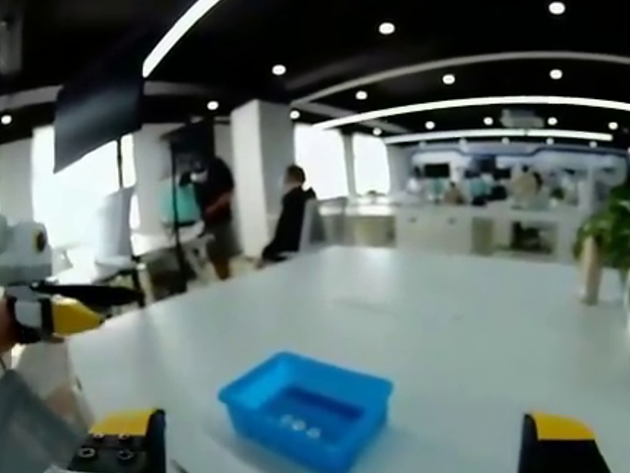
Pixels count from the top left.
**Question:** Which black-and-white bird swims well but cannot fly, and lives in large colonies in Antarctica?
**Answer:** The penguin is a flightless black-and-white bird that lives in large colonies in Antarctica.

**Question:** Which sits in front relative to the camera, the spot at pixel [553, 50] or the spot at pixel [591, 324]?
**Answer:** the spot at pixel [591, 324]

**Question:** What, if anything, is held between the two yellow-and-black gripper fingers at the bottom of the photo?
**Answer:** Nothing is held between the gripper fingers.

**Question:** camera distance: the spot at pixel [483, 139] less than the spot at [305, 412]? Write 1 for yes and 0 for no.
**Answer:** 0

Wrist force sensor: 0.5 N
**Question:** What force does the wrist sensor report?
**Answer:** The wrist sensor reports a force of 0.5 N.

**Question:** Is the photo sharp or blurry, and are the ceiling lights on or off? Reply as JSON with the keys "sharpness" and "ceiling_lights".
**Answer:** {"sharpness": "blurry", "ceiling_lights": "on"}

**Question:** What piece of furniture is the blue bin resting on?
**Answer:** The blue bin is resting on a white table.

